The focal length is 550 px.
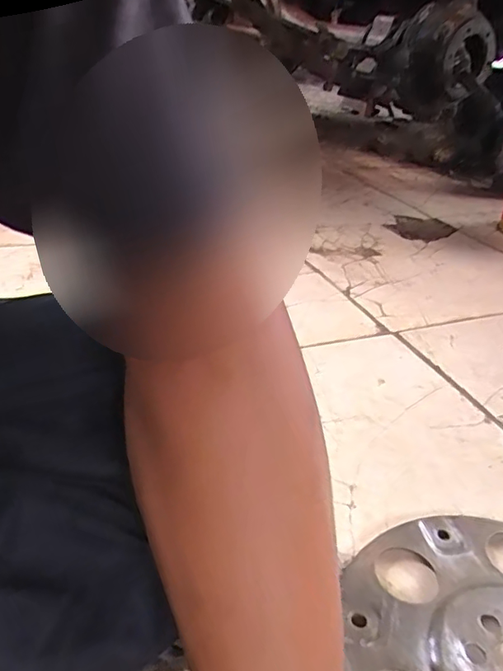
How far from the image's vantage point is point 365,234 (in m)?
1.073

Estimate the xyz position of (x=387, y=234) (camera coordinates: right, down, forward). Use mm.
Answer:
(270, -201, 1090)

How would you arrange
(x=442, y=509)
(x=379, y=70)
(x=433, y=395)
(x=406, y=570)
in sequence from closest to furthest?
1. (x=406, y=570)
2. (x=442, y=509)
3. (x=433, y=395)
4. (x=379, y=70)

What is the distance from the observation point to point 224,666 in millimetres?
212

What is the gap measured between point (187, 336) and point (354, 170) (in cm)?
139.2

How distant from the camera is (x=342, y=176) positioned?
1.418m

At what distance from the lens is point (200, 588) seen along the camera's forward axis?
0.696 ft

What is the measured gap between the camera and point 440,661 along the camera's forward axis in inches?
14.35

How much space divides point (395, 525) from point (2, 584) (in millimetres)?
339

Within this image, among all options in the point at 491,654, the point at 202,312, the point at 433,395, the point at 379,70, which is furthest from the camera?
the point at 379,70

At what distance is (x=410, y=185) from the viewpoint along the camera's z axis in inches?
54.83

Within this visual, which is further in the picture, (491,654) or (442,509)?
(442,509)

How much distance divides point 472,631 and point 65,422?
1.043 ft

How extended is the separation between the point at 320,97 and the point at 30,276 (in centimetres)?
201.9

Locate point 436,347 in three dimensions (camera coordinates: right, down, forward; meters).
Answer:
(0.248, 0.016, 0.732)

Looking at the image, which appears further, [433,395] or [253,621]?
[433,395]

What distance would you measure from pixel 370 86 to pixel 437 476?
2.888ft

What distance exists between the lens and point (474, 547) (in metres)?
0.453

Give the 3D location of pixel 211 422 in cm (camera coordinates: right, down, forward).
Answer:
(-1.5, 3.3, 20.4)

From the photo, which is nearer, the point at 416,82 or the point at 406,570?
the point at 406,570

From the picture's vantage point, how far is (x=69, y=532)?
0.246 m

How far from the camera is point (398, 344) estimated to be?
2.418 ft

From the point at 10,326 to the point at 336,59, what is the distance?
34.64 inches
